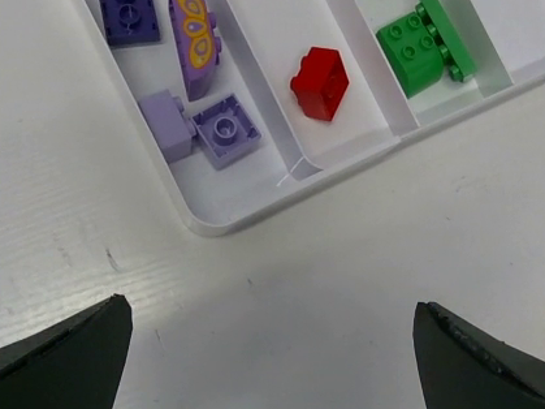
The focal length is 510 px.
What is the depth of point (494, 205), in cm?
36.8
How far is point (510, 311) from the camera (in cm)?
36.0
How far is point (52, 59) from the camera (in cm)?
31.1
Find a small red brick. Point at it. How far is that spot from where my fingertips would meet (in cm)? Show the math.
Where the fingertips would meet: at (270, 310), depth ≈ 14.9 cm
Small red brick: at (319, 80), depth ≈ 30.7 cm
Forward = object depth − fingertip depth = 30.7 − 14.9 = 15.8 cm
Right of the fingertips ≈ 2.3 cm
Down from the fingertips ≈ -12.0 cm
Total distance = √(forward² + right² + down²) = √(15.8² + 2.3² + (-12.0)²) = 20.0 cm
